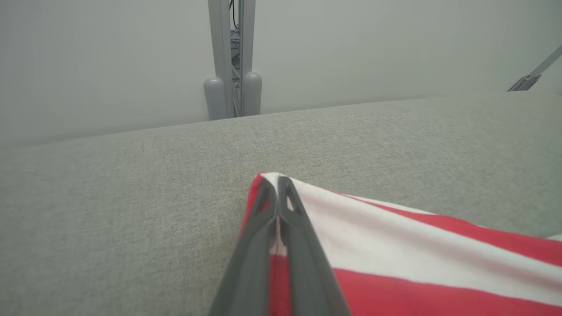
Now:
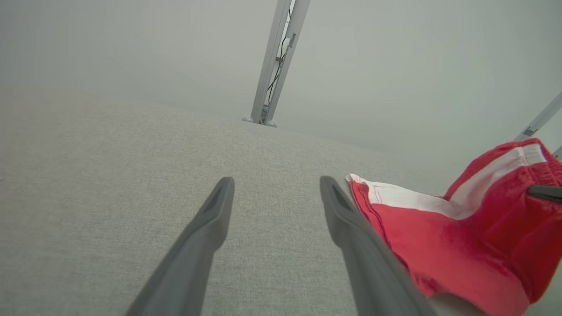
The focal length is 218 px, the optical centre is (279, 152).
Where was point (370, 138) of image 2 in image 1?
[402, 65]
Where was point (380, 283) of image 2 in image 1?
on the gripper
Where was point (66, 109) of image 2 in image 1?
out of view
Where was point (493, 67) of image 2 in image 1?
out of view
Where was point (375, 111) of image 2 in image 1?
[414, 21]
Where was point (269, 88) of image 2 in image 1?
[234, 22]
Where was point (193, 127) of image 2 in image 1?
[53, 274]
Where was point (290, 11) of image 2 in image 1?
out of view
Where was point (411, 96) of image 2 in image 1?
out of view
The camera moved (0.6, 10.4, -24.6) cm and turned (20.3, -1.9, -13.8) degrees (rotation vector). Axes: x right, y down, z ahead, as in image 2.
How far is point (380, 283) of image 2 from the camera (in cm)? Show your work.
Same point in image 1: it moves with the camera, so can't triangulate
Depth by eye: about 5.7 cm
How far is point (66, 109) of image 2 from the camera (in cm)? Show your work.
Same point in image 1: out of view, so can't triangulate
Depth by eye: about 27.9 cm
